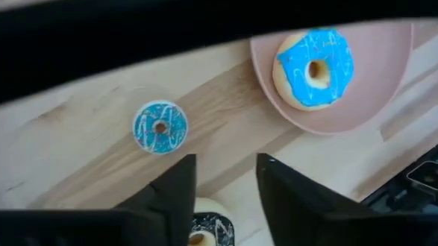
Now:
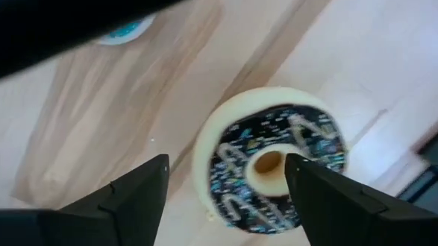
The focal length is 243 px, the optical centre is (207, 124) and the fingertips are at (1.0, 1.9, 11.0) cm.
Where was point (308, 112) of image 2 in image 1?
[224, 220]
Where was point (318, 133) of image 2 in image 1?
[225, 232]
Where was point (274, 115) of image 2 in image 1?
[209, 217]
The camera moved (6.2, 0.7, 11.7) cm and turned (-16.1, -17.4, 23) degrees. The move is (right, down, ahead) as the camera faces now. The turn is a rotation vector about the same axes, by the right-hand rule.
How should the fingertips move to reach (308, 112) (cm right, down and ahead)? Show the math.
In image 1: (224, 220)
Lens distortion: small
Without the rotation = (224, 220) rotated by (16.1, 17.4, -23) degrees = (322, 124)
Parallax in x = 322 - 308 = 14 px
Pixels from centre = 322 - 207 = 115 px
Depth = (focal length × move right - pixels from centre × move ahead) / parallax = (243 × 6.2 - 115 × 11.7) / 14 = (1506.6 - 1345.5) / 14 = 161.1 / 14 = 11.5 cm
Right of the camera = (x - centre x) × depth / focal length = (308 - 207) × 11.5 / 243 = 4.8 cm
Down from the camera = (y - centre y) × depth / focal length = (112 - 124) × 11.5 / 243 = -0.6 cm
Offset = (right, down, depth) - fingertips = (4.8, -0.6, 11.5) - (1.0, 1.9, 11.0) = (3.8, -2.5, 0.5) cm
Between the fingers? no
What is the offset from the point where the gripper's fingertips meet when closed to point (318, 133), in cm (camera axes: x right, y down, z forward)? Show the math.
In image 1: (225, 232)
Lens distortion: small
Without the rotation = (225, 232) rotated by (16.1, 17.4, -23) degrees = (327, 135)
Parallax in x = 327 - 318 = 9 px, too small to triangulate
Depth ≈ 11.8 cm
Right of the camera = (x - centre x) × depth / focal length = (318 - 207) × 11.8 / 243 = 5.4 cm
Down from the camera = (y - centre y) × depth / focal length = (133 - 124) × 11.8 / 243 = 0.4 cm
Offset = (right, down, depth) - fingertips = (5.4, 0.4, 11.8) - (1.0, 1.9, 11.0) = (4.4, -1.5, 0.8) cm
Between the fingers? maybe
